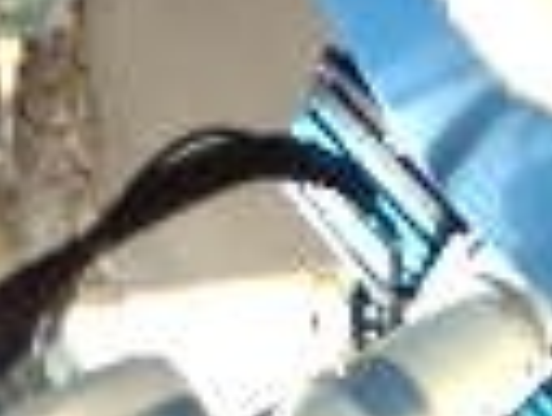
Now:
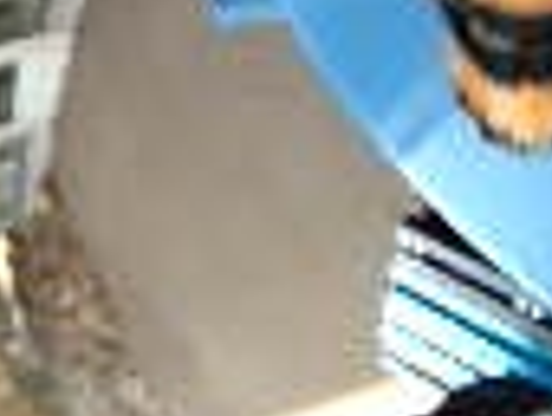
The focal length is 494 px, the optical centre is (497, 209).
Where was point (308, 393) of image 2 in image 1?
[248, 264]
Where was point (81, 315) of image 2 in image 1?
[68, 136]
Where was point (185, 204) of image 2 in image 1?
[194, 55]
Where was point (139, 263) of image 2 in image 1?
[136, 100]
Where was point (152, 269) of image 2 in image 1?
[146, 109]
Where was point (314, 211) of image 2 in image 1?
[305, 91]
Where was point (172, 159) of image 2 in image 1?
[196, 9]
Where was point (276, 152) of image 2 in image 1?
[288, 27]
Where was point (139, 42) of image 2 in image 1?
out of view
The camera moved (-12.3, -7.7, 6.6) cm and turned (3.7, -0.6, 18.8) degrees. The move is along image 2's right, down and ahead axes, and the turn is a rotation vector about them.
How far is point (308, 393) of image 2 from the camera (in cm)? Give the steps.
Match in image 1: (248, 264)
Lens distortion: too large to triangulate
Depth by eye ≈ 206.9 cm
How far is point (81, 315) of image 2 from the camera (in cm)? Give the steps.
Match in image 1: (68, 136)
Lens distortion: too large to triangulate
Depth by eye ≈ 344.7 cm
